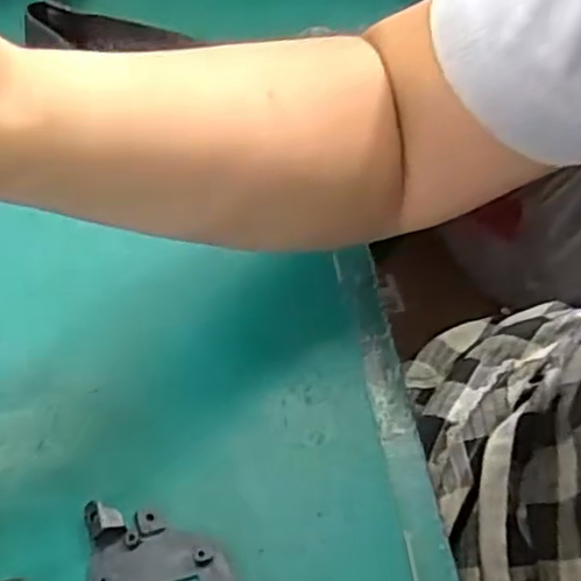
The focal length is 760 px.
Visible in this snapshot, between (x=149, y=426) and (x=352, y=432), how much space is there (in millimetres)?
92

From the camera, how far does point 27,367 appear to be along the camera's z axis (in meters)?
0.343

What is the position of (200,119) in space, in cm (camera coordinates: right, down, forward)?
(-3.0, -5.4, 24.3)

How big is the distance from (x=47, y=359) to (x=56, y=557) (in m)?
0.094

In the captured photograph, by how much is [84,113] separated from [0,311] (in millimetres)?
173

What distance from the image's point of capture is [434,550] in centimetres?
32.5

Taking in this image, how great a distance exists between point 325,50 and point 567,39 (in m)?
0.092

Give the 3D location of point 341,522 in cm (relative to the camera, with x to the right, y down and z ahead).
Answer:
(2.0, 9.9, 32.3)

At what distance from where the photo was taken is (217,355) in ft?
1.188

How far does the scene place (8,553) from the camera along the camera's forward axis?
29.6 centimetres

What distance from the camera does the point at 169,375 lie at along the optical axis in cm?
35.4

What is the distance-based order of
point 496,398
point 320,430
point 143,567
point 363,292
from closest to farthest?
1. point 143,567
2. point 320,430
3. point 363,292
4. point 496,398

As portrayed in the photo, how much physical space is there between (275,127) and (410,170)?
3.12 inches

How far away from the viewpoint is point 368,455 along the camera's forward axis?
34.2 cm

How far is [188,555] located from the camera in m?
0.302

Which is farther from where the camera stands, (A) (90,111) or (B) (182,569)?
(B) (182,569)

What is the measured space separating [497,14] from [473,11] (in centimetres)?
1.1

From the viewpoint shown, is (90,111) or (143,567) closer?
(90,111)

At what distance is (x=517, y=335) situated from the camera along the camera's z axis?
52.8cm

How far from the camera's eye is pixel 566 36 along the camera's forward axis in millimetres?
274

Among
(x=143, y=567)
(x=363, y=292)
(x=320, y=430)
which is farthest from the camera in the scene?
(x=363, y=292)

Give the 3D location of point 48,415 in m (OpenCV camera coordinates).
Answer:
(-0.112, 0.058, 0.333)

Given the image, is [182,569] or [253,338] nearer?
[182,569]
